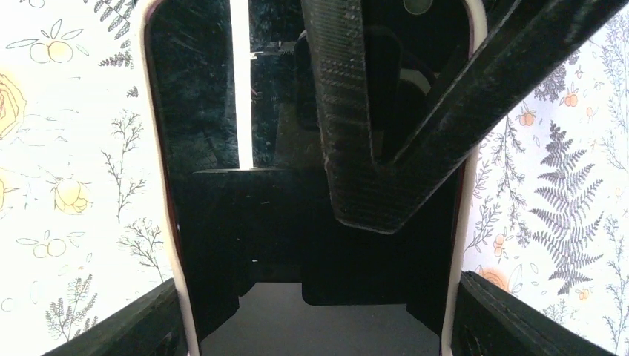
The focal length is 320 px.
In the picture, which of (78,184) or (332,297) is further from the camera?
(78,184)

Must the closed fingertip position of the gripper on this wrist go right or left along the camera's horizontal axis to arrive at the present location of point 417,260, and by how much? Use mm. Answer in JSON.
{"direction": "right", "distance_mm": 26}

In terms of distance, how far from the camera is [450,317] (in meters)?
0.091

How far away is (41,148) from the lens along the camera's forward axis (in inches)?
6.07

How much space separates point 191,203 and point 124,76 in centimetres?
12.2

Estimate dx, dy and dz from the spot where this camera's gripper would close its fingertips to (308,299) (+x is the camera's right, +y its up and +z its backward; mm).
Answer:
(-4, -2, -1)

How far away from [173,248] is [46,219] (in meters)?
0.119

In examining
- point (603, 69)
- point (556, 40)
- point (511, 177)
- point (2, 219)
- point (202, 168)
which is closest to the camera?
point (556, 40)

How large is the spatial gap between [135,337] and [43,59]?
0.157 metres

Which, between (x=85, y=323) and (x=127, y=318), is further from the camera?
(x=85, y=323)

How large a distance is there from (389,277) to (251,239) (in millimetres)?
41

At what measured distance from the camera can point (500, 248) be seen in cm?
25.9

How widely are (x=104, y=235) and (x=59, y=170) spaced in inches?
1.53

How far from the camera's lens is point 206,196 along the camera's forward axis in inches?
3.33

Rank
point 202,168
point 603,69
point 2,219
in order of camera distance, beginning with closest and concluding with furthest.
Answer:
point 202,168
point 2,219
point 603,69

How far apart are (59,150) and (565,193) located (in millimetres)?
377

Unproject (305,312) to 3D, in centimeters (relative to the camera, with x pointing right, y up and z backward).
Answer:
(-0.3, -4.1, -9.8)

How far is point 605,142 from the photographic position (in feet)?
0.994

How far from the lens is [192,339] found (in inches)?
3.57

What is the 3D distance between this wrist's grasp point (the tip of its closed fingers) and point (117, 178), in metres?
0.132

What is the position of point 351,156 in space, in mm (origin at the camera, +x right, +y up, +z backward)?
(7, 5, -62)

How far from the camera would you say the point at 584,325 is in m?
0.298

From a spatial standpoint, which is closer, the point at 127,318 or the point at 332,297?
the point at 127,318

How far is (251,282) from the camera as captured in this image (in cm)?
9.2

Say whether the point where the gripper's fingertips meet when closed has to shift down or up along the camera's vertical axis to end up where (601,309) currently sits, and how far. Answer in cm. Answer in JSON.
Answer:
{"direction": "down", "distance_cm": 9.1}

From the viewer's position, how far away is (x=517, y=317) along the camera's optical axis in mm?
66

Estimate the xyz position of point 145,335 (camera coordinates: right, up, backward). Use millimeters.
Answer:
(-39, -35, -72)
